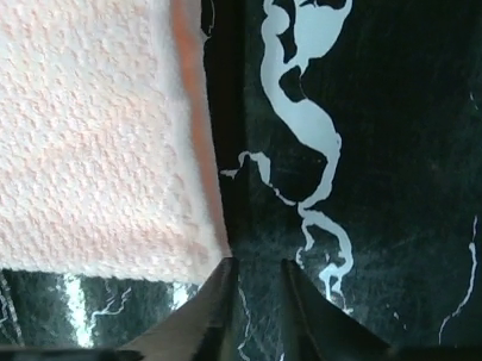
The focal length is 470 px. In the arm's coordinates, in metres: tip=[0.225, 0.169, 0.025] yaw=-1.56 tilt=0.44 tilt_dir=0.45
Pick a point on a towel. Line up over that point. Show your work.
Towel: at (47, 134)
Where the gripper would land: (268, 244)
Offset right in the image ≈ -0.066 m
Offset up in the image ≈ 0.042 m
Image right, in the arm's axes = (cos(yaw), sin(yaw)) = (cos(-1.56), sin(-1.56)) = (0.011, -1.000)
Image up, in the arm's axes = (-sin(yaw), cos(yaw)) = (1.000, 0.011)
Move = offset right × image right + offset up × image up = -0.066 × (0.011, -1.000) + 0.042 × (1.000, 0.011) = (0.041, 0.066) m
New position = tip + move = (0.225, 0.169) + (0.041, 0.066) = (0.266, 0.235) m
Length of the move = √(0.041² + 0.066²) = 0.078 m
Lined up before moving (within 0.02 m)? 0.078 ≥ 0.02, so no
